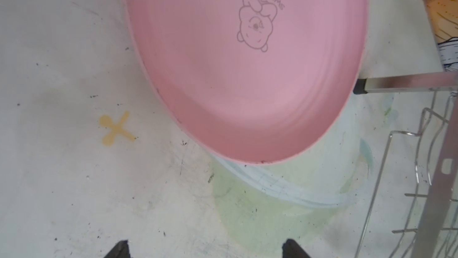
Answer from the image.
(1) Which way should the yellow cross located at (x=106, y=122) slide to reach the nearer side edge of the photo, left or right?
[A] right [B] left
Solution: B
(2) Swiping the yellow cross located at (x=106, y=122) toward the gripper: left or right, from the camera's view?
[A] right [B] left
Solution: A
